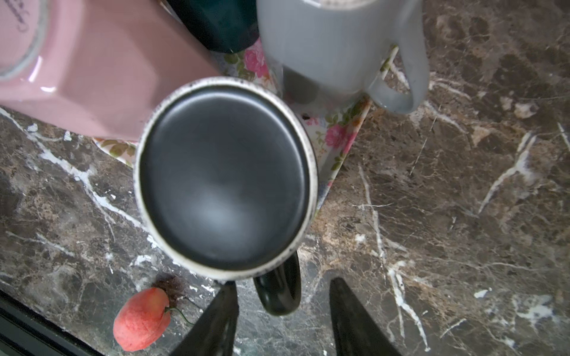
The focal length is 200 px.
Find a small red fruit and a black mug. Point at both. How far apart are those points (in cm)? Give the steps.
Small red fruit: pixel (141, 320), depth ~ 16.7 cm
Black mug: pixel (226, 166), depth ~ 8.3 cm
Difference across the image ~ 15.2 cm
Depth difference = 16.7 - 8.3 = 8.4 cm
Straight-line distance = sqrt(difference across the image**2 + depth difference**2) = sqrt(15.2**2 + 8.4**2) = 17.4 cm
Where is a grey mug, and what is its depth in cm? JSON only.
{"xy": [327, 41], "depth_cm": 7.7}
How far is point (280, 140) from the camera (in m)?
0.079
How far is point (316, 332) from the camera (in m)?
0.192
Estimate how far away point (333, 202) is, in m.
0.179
